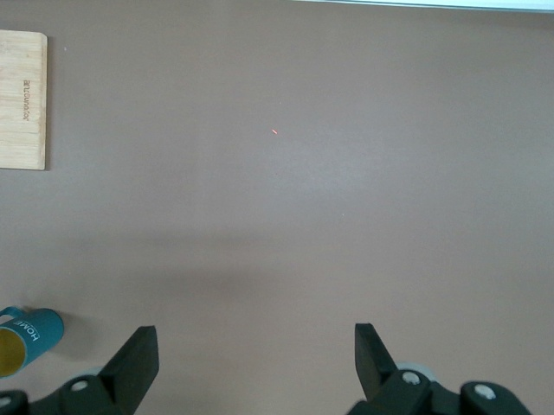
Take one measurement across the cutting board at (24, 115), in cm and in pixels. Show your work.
Physical size ≈ 23.8 cm
Opposite edges: (24, 31), (24, 169)
Size in pixels = 169 - 31 = 138 px
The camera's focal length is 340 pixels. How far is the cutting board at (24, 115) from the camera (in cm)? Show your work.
Distance = focal length · physical size / size in pixels = 340 · 23.8 / 138 = 58.6 cm
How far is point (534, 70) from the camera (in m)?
0.61
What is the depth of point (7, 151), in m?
0.58
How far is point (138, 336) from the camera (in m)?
0.14
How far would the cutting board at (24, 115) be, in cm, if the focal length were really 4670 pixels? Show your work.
Distance = focal length · physical size / size in pixels = 4670 · 23.8 / 138 = 805.4 cm
